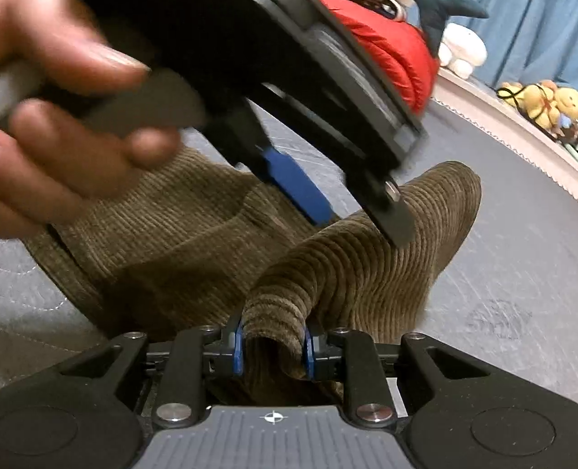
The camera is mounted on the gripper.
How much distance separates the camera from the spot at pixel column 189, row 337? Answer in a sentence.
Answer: Relative to the camera, the spot at pixel column 189, row 337 sits at a depth of 9.2 cm.
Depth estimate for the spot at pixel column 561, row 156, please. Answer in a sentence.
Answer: By my estimate, the spot at pixel column 561, row 156 is 112.2 cm from the camera.
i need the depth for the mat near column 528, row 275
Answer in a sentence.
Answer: The photo places the mat near column 528, row 275 at a depth of 54.3 cm.
